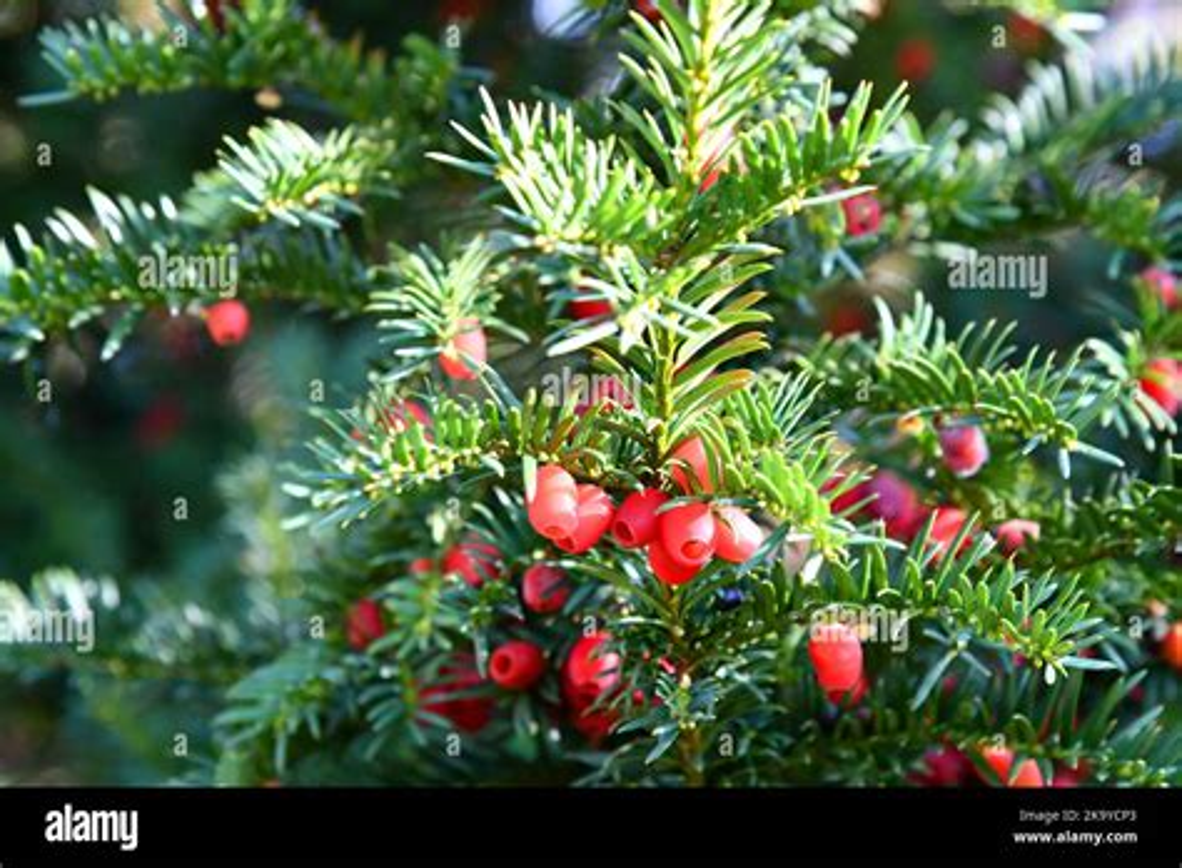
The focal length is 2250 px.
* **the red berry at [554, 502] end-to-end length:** 12 mm
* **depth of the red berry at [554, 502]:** 372 mm
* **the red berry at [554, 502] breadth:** 8 mm
